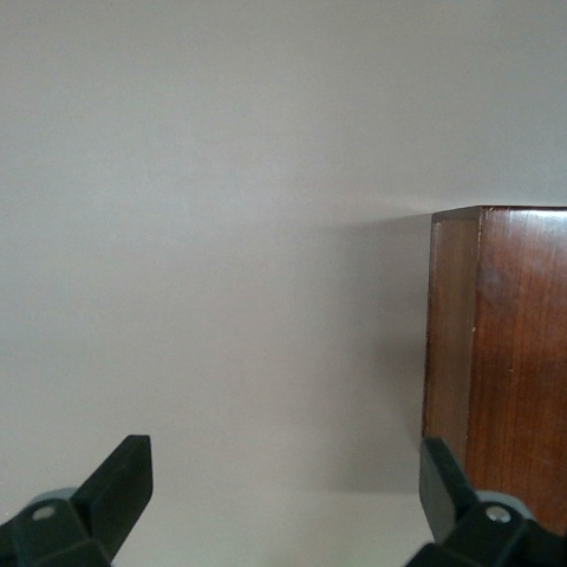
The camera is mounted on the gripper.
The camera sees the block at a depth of 42.5 centimeters.
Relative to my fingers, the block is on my right.
